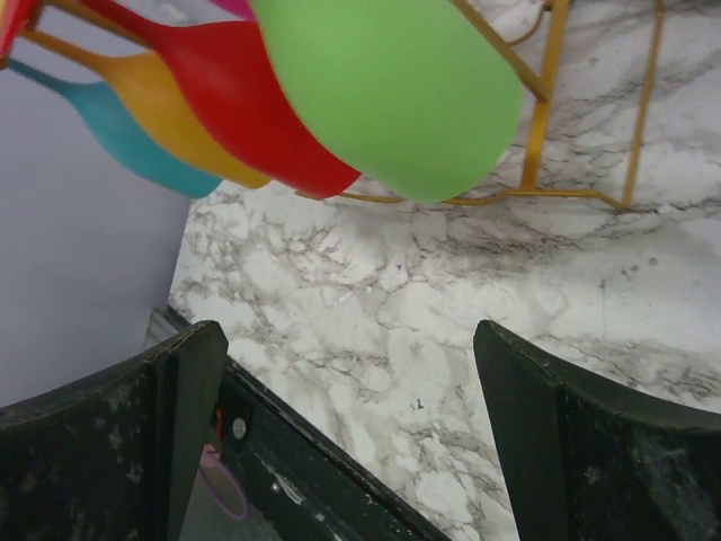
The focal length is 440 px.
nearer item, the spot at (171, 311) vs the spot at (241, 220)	spot at (241, 220)
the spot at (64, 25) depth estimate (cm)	66.0
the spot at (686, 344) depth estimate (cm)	28.6
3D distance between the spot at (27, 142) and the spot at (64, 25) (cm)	18.6
